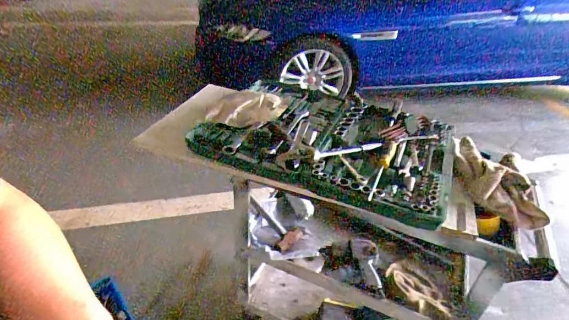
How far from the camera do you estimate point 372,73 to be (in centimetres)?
224.3

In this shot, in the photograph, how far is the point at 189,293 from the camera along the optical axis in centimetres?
144.1

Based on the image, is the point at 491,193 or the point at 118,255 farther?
the point at 118,255

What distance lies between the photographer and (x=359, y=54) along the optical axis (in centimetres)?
197.6

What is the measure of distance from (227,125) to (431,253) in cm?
73.1

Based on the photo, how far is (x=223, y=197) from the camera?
6.200 ft

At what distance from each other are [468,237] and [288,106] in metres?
0.592

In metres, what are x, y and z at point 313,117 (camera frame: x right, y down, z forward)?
(0.086, -0.124, 1.042)

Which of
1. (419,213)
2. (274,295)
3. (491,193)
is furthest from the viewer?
(274,295)

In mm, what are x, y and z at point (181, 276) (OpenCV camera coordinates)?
(-423, 482, 1465)

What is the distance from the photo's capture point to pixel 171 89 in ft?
2.933

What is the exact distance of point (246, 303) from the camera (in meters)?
1.342

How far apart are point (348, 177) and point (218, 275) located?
2.789 feet

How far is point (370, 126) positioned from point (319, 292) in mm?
695

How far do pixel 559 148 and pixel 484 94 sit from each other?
530 millimetres

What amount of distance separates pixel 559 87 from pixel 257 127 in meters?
1.958

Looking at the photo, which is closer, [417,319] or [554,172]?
[417,319]

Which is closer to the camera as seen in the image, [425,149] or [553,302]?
[425,149]

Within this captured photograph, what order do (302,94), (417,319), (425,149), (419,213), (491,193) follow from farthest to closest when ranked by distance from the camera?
(302,94) → (417,319) → (425,149) → (491,193) → (419,213)

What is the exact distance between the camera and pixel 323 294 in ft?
4.416

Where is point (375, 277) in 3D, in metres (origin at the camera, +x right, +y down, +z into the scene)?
(0.265, 0.344, 1.035)

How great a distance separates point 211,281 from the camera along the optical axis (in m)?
1.425

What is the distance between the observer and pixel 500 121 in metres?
2.164
